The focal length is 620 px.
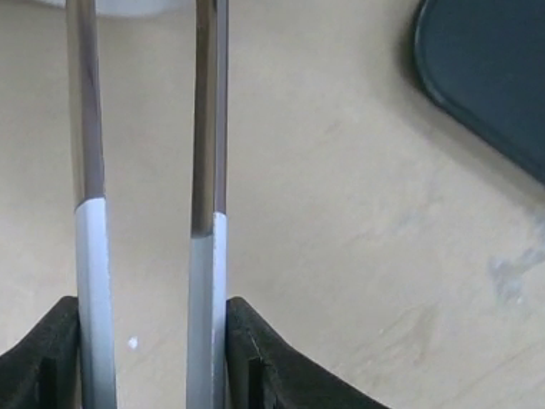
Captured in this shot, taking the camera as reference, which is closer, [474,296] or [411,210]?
[411,210]

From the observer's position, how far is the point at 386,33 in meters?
0.345

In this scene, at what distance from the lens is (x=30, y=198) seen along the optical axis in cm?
27.9

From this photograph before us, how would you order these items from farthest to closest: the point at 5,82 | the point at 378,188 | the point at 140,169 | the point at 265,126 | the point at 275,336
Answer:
the point at 378,188
the point at 265,126
the point at 140,169
the point at 5,82
the point at 275,336

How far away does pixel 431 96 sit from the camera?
343 millimetres

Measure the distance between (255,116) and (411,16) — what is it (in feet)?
0.332

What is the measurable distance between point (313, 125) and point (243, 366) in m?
0.241

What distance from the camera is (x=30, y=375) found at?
8.8cm

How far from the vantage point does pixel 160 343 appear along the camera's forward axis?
0.314 meters

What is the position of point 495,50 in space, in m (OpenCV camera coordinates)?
(0.119, -0.083, 0.371)

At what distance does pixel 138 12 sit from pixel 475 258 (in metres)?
0.238

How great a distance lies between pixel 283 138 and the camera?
328mm

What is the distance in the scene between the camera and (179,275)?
0.313 m

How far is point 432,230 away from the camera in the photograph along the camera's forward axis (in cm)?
37.2

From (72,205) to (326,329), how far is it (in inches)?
6.20

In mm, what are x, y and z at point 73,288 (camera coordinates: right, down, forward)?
(-98, 41, 292)

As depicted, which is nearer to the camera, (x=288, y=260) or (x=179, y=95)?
(x=179, y=95)

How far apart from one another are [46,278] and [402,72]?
0.216 m

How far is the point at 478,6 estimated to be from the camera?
0.363 meters

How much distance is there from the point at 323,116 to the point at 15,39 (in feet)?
0.522

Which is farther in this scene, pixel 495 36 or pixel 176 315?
pixel 495 36

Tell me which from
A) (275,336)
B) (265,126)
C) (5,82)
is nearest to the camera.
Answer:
(275,336)

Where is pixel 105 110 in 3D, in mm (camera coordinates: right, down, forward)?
(-80, -45, 289)
